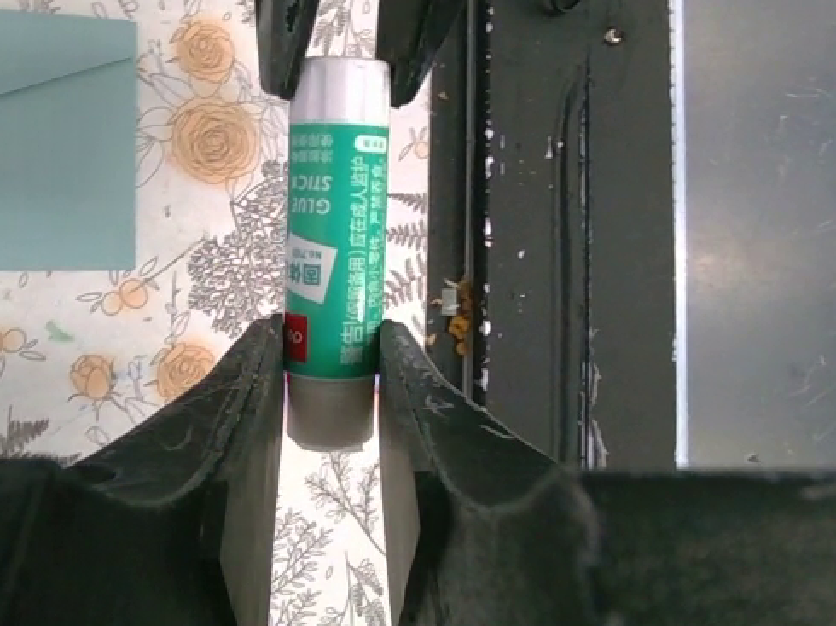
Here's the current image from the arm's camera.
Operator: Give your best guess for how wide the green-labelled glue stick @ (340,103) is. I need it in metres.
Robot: Close to 0.018 m.
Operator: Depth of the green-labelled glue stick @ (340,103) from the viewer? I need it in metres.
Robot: The depth is 0.132 m.
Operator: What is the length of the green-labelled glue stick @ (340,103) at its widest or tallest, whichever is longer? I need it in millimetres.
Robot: 74 mm, roughly.
